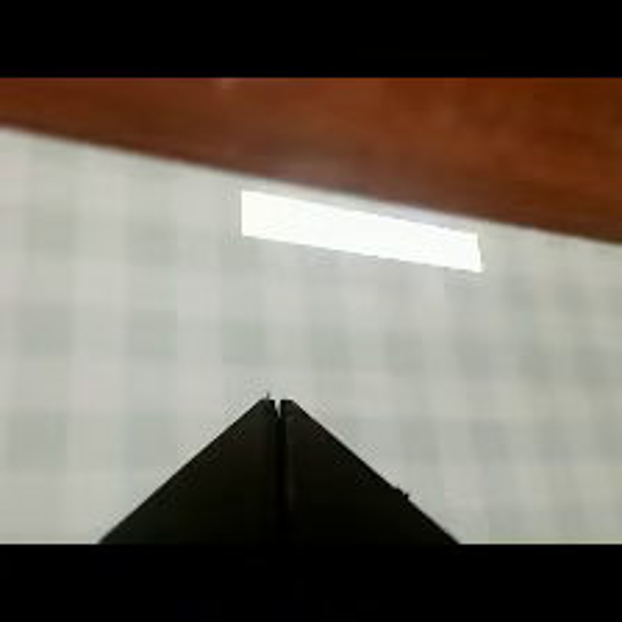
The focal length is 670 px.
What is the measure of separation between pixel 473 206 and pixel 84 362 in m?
0.437

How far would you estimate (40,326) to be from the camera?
0.482m

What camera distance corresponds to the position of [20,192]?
0.517 m

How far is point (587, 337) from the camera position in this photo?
2.337 ft

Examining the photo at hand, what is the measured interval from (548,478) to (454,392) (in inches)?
4.71

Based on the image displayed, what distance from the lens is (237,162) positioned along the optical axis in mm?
607

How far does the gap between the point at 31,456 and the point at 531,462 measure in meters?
0.433

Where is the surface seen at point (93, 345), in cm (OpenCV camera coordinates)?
(-14.6, 1.8, 49.3)

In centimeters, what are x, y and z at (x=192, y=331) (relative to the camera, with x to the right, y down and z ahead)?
(-7.7, 0.8, 53.0)

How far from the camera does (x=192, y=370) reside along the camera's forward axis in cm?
51.8

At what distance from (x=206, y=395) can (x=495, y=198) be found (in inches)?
15.14

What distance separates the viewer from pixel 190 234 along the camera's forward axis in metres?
0.562

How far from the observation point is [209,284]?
1.809ft

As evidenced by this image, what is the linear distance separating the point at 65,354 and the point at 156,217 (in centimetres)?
14.2

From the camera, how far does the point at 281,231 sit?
23.71 inches

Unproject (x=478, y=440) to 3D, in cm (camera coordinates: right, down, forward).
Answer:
(17.1, 10.7, 60.4)

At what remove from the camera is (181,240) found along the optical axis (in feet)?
1.826

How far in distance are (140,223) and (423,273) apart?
10.85 inches
